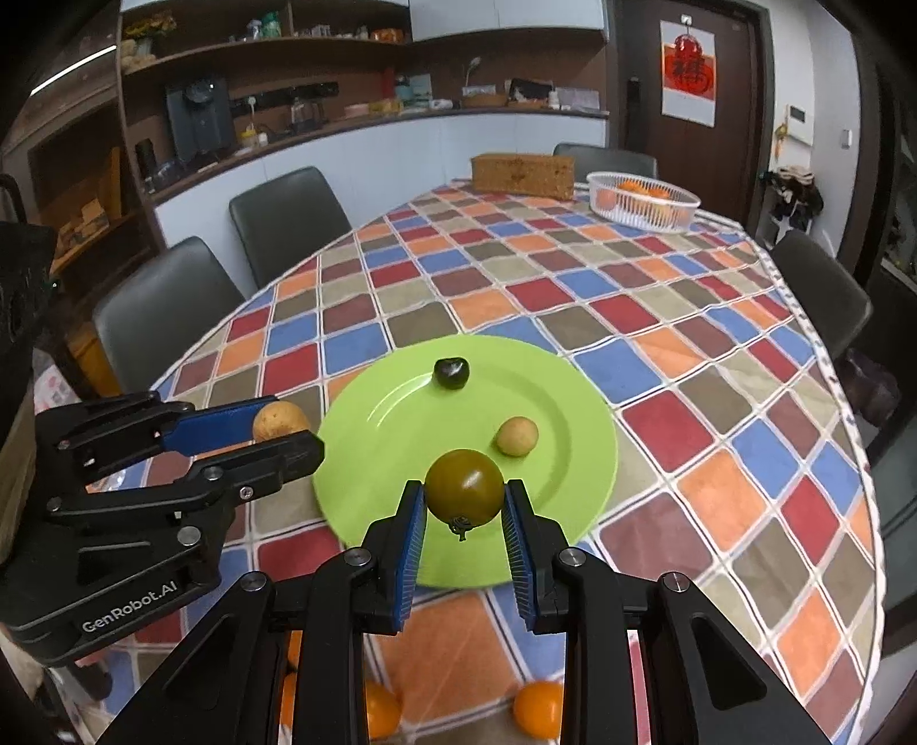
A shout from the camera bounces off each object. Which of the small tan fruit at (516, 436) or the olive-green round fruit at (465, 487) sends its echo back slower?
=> the small tan fruit
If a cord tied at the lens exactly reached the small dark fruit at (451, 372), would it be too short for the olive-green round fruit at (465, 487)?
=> no
